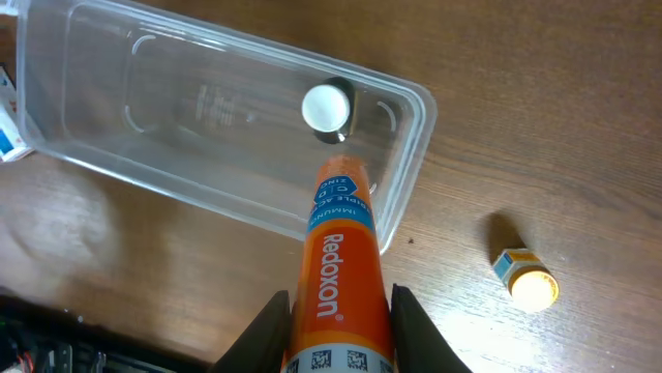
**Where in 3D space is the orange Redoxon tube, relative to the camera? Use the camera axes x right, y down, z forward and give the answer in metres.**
[0.003, 0.033, 0.072]

